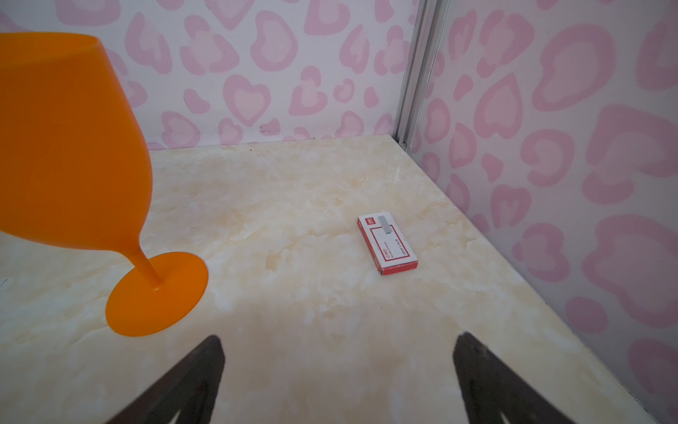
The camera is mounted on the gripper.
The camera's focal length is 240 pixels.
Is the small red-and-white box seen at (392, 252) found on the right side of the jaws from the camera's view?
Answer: Yep.
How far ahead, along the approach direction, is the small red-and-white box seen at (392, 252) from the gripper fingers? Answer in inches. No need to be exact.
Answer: 5
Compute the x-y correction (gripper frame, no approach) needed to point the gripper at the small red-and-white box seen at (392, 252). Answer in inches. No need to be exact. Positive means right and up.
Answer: [2, -2]
